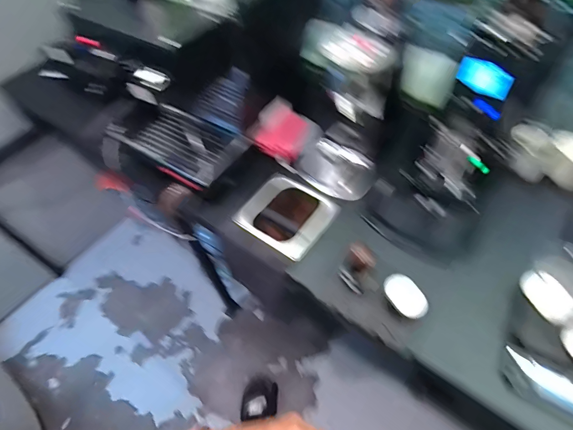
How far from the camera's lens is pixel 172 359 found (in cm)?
157.2

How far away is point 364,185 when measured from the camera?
843 mm

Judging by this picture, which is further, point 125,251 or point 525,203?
point 125,251

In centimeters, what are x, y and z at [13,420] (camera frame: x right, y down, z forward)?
(-128.1, 96.6, 166.9)

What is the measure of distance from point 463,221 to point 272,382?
1.09 m

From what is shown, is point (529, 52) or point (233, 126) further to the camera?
point (233, 126)

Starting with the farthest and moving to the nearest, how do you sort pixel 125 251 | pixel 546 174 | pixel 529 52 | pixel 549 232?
pixel 125 251
pixel 546 174
pixel 549 232
pixel 529 52

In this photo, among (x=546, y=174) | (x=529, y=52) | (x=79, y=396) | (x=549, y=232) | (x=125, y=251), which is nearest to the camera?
(x=529, y=52)

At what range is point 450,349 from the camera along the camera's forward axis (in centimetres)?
68.6

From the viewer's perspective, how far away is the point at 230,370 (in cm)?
159.5

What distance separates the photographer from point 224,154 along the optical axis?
0.83 metres

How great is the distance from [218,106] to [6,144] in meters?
0.94

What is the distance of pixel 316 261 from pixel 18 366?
5.224 ft

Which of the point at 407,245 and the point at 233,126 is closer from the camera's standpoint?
the point at 407,245

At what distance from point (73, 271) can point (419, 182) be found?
1.76m

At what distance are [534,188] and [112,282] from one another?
1805mm

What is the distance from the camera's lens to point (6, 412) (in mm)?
1652

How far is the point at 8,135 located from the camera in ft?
4.03

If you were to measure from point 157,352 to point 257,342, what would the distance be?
1.496 feet

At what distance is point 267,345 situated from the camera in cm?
165.7

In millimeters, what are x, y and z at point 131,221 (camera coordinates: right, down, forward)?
(-834, 36, 1915)

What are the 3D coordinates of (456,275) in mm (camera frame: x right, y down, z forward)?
(352, 126, 736)

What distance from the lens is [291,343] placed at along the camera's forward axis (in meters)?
1.66
